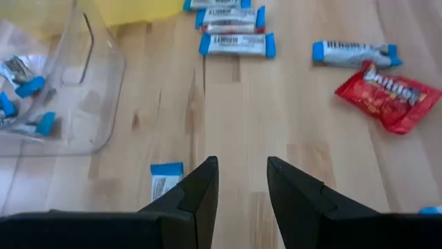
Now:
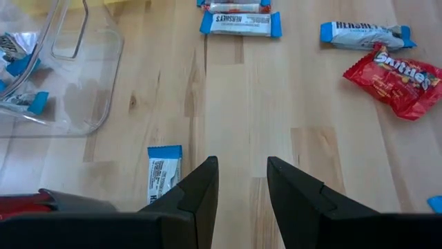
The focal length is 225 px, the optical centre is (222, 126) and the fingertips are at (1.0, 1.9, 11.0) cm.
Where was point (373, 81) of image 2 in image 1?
[364, 98]
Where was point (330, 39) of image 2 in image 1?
[322, 58]
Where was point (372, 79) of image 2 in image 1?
[362, 96]
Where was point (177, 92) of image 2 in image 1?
[178, 110]
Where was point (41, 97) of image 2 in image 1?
[48, 117]
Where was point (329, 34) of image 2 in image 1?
[320, 53]
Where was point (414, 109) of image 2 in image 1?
[402, 124]
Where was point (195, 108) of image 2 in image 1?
[194, 126]
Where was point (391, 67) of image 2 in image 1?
[379, 84]
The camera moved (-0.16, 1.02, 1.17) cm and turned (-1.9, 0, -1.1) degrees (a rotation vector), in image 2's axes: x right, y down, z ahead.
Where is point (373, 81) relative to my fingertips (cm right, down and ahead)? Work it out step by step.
Match in image 1: (364, 98)
Lens distortion: small
With the camera's turn undone = (364, 98) rotated by (1.9, 0, 1.1) degrees = (365, 93)
Parallax in y = 93 - 81 = 12 px
Pixels from centre = 93 - 126 = -33 px
Depth = (focal length · move down - pixels from centre · move ahead) / parallax = (225 · 1.02 - (-33) · 1.17) / 12 = (229.5 - (-38.61)) / 12 = 268.11 / 12 = 22.3 cm
Right of the camera ≈ 15.2 cm
Down from the camera ≈ -4.5 cm
From the fingertips = (right, down, depth) - fingertips = (15.2, -4.5, 22.3) - (1.0, 1.9, 11.0) = (14.2, -6.4, 11.3) cm
Between the fingers? no
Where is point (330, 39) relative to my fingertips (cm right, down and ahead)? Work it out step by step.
Match in image 1: (322, 58)
Lens distortion: small
With the camera's turn undone = (322, 58) rotated by (1.9, 0, 1.1) degrees = (324, 52)
Parallax in y = 52 - 39 = 13 px
Pixels from centre = 52 - 126 = -74 px
Depth = (focal length · move down - pixels from centre · move ahead) / parallax = (225 · 1.02 - (-74) · 1.17) / 13 = (229.5 - (-86.58)) / 13 = 316.08 / 13 = 24.3 cm
Right of the camera = (x - centre x) · depth / focal length = (330 - 222) · 24.3 / 225 = 11.7 cm
Down from the camera = (y - centre y) · depth / focal length = (39 - 126) · 24.3 / 225 = -9.4 cm
From the fingertips = (right, down, depth) - fingertips = (11.7, -9.4, 24.3) - (1.0, 1.9, 11.0) = (10.7, -11.3, 13.3) cm
Between the fingers? no
